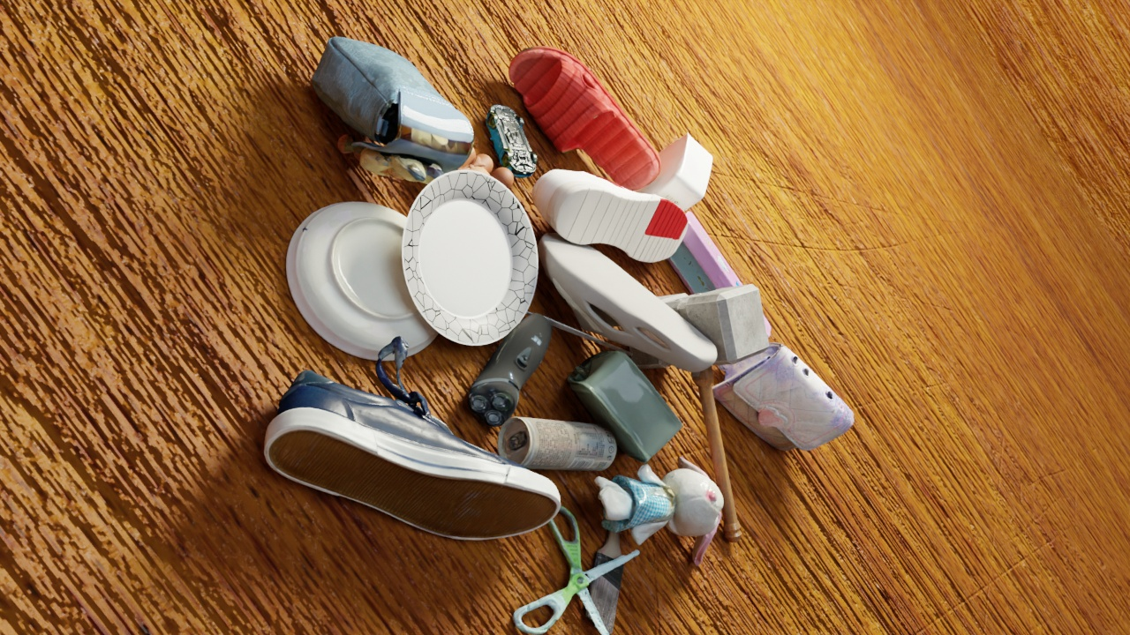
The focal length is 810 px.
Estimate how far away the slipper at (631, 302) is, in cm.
95.7
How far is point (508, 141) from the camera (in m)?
1.015
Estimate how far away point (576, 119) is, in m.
1.043
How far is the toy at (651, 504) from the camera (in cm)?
91.2
